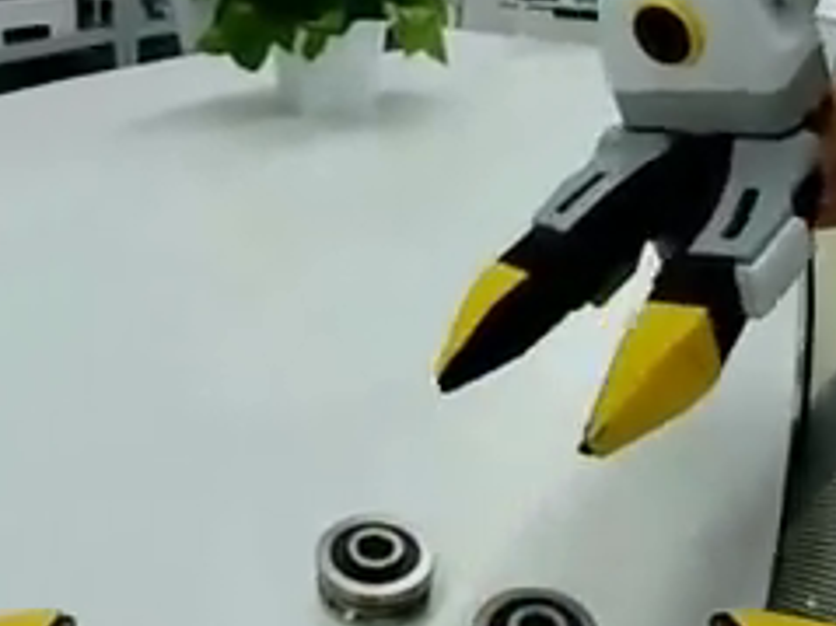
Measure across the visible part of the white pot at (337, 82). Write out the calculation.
Actual size ≈ 13.5 cm
Opposite edges: (278, 69), (379, 69)
Size in pixels = 379 − 278 = 101 px
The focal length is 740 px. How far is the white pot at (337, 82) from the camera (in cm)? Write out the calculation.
Distance = focal length × actual size ÷ size in pixels = 740 × 13.5 ÷ 101 = 98.9 cm
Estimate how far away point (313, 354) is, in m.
0.40
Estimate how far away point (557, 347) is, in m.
0.42
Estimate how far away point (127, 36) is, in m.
2.50
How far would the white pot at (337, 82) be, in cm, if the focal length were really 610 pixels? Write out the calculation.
Distance = focal length × actual size ÷ size in pixels = 610 × 13.5 ÷ 101 = 81.5 cm
